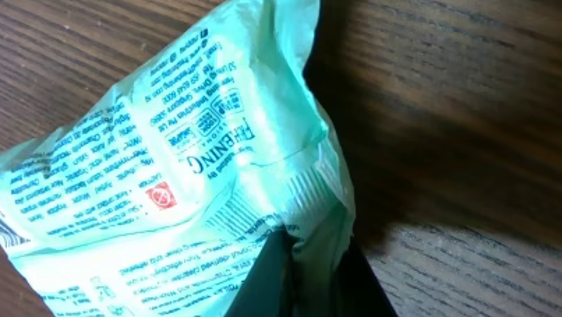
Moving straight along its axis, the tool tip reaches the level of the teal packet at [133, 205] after 1.1cm.
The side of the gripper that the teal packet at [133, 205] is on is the left.
